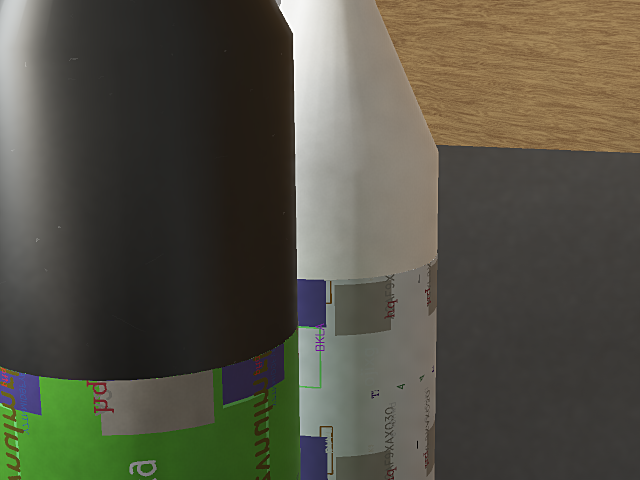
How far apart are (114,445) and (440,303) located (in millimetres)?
604

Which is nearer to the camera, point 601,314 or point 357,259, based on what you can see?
point 357,259

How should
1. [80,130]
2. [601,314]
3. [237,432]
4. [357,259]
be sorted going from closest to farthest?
1. [80,130]
2. [237,432]
3. [357,259]
4. [601,314]

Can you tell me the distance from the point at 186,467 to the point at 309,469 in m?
0.116

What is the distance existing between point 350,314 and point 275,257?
0.305 ft

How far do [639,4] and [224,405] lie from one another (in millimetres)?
2978

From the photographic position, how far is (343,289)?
0.375 m

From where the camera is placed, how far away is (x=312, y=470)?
1.282ft

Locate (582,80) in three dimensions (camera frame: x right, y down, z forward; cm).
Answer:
(74.5, -45.3, 326.5)

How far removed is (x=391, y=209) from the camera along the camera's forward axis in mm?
374

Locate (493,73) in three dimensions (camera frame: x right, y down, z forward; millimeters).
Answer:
(540, -519, 3583)

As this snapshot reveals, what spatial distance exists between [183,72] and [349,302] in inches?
5.39

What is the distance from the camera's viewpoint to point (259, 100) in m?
0.275

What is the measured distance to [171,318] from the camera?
0.889 ft

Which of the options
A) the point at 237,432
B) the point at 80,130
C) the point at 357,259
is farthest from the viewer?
the point at 357,259

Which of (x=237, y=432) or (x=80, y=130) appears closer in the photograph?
(x=80, y=130)

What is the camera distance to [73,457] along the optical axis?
27.7 cm

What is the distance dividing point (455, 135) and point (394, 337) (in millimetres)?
3445

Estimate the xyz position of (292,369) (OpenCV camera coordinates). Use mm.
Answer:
(-7, 34, 305)

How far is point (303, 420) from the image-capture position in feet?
1.270

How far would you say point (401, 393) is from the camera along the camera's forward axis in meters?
0.392

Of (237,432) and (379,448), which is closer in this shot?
(237,432)

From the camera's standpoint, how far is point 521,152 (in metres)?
1.531
